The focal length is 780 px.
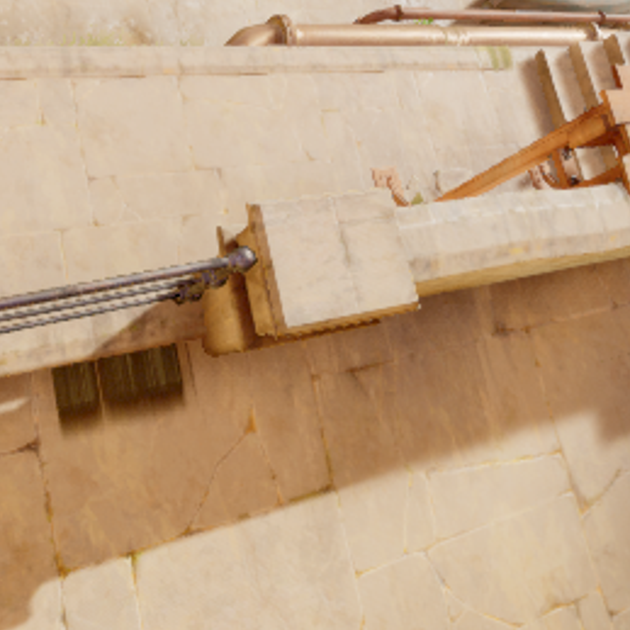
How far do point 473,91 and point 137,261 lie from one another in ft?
16.2

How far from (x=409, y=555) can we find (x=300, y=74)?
5956 mm

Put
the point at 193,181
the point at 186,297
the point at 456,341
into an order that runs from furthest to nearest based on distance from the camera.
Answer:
the point at 193,181
the point at 456,341
the point at 186,297

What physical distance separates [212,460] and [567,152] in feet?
9.14

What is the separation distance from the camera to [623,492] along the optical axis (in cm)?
511

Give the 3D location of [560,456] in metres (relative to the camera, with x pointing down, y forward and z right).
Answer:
(0.83, 4.95, 1.53)

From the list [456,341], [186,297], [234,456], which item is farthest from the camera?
[456,341]

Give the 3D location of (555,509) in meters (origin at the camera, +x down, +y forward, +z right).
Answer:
(1.13, 4.87, 1.46)

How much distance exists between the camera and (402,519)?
443 cm

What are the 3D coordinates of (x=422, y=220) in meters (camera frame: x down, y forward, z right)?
(-0.45, 3.46, 0.49)

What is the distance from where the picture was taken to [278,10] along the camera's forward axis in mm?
10584

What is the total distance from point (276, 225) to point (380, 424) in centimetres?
174

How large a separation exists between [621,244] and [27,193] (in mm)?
5437

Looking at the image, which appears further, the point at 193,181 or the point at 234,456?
the point at 193,181

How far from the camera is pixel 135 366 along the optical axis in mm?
3970

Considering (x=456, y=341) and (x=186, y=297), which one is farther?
(x=456, y=341)

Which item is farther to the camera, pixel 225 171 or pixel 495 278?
pixel 225 171

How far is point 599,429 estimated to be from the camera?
5.12 m

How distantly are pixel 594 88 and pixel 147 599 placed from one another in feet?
29.1

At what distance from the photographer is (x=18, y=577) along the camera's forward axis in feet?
11.9

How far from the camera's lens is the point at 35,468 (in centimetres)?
372

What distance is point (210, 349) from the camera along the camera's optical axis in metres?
4.02

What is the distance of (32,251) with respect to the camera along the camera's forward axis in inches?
284
